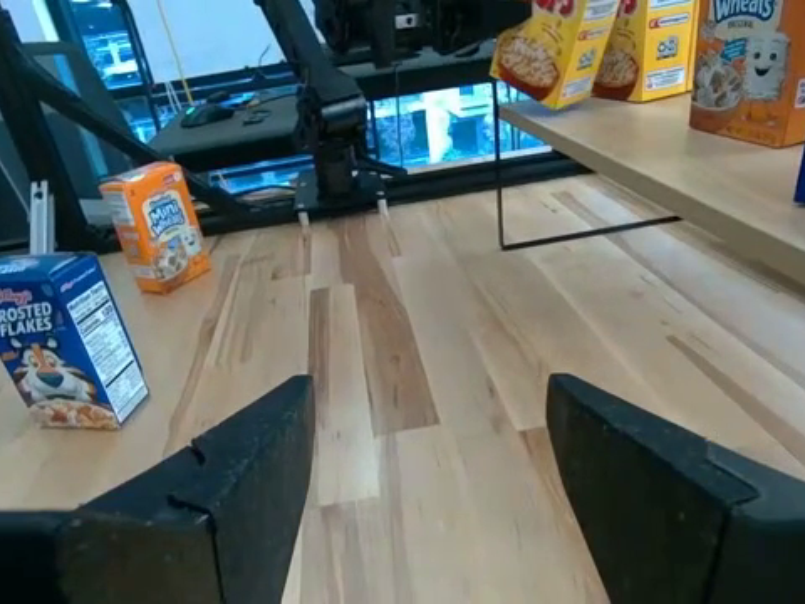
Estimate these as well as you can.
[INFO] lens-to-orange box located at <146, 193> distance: 554 millimeters
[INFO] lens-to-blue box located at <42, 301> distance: 344 millimeters
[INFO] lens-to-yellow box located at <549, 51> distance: 406 millimeters
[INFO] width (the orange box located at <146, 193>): 82 millimeters
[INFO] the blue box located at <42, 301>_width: 85 millimeters
